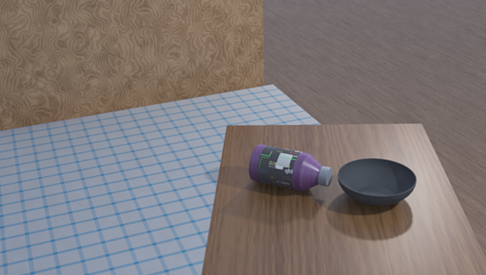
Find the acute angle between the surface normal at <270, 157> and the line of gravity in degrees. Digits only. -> 35
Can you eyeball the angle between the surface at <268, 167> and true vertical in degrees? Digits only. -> 24
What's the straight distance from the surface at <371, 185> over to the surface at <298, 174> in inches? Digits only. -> 5.0
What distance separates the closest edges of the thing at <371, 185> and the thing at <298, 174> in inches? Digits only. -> 0.4
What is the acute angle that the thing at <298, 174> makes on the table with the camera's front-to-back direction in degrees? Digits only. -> 63
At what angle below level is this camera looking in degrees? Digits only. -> 26
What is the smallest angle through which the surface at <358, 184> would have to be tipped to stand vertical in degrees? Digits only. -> 61
